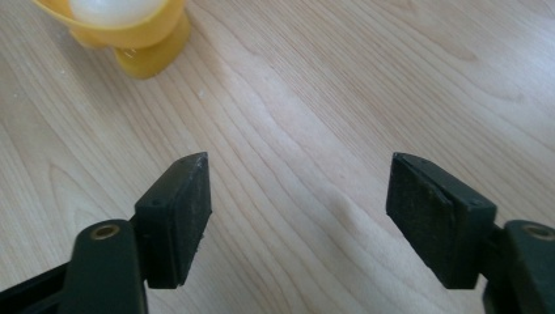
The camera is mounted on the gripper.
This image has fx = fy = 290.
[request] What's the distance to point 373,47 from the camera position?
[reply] It's about 16.8 cm away.
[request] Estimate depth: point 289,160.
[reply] Point 289,160 sits about 15.1 cm away.
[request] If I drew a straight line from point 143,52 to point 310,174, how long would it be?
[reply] Somewhere around 11.3 cm.
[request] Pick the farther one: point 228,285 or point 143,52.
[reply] It would be point 143,52.
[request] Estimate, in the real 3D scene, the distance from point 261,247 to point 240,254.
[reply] Just about 1.1 cm.
